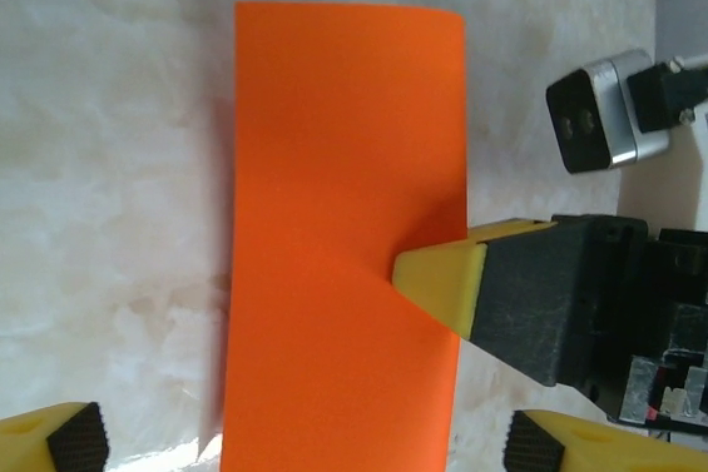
- measured fingertip distance to the orange sheet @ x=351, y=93: 13.9 centimeters
